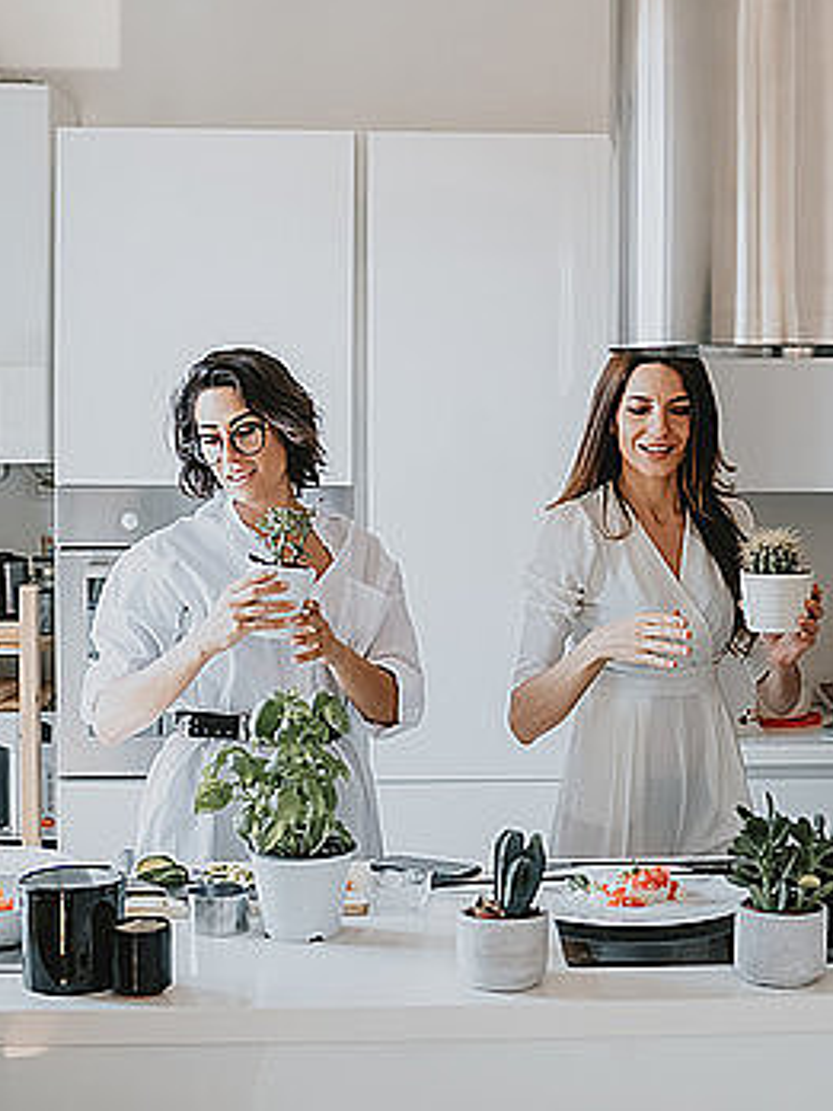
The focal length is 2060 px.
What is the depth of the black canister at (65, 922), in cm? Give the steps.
Endpoints: (71, 864), (71, 996)
Physical span ≈ 14.3 cm
Span in pixels = 996 - 864 = 132 px
Depth = focal length * physical span / span in pixels = 2060 * 14.3 / 132 = 223.2 cm
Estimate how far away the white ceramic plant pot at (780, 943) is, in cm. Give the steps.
Endpoints: (733, 947), (827, 947)
Physical span ≈ 10.4 cm
Span in pixels = 827 - 733 = 94 px
Depth = focal length * physical span / span in pixels = 2060 * 10.4 / 94 = 227.9 cm
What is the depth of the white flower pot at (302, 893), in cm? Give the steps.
Endpoints: (250, 866), (353, 866)
Physical span ≈ 11.9 cm
Span in pixels = 353 - 250 = 103 px
Depth = focal length * physical span / span in pixels = 2060 * 11.9 / 103 = 238.0 cm
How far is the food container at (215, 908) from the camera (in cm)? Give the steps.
Endpoints: (188, 908), (252, 908)
Physical span ≈ 7.5 cm
Span in pixels = 252 - 188 = 64 px
Depth = focal length * physical span / span in pixels = 2060 * 7.5 / 64 = 241.4 cm
